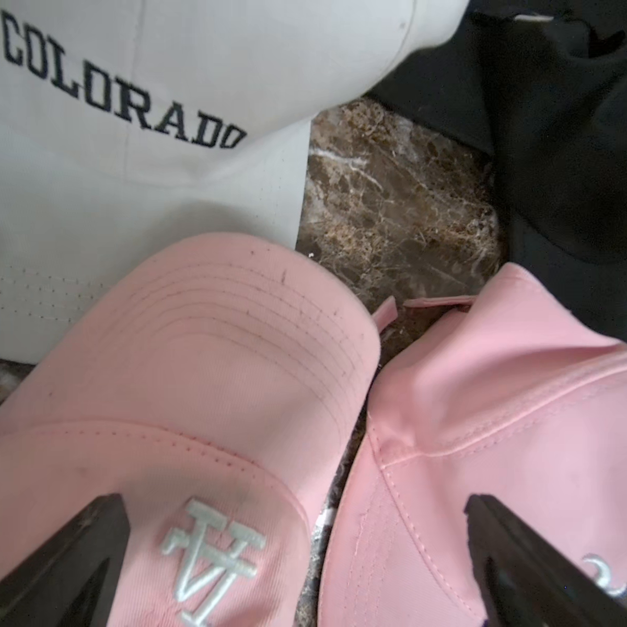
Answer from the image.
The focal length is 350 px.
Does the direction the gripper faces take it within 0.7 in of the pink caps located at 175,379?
no
